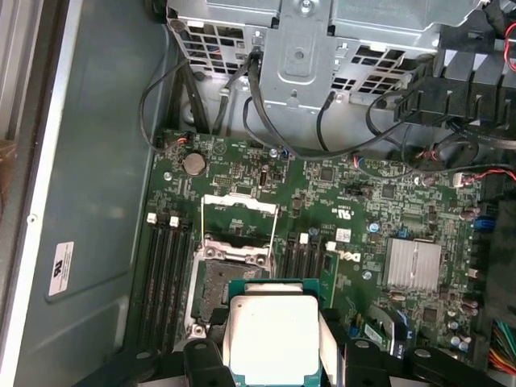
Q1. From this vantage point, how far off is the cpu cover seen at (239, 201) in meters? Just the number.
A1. 0.296

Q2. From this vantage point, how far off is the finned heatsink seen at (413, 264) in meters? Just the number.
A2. 0.280

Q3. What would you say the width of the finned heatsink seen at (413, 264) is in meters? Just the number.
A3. 0.046

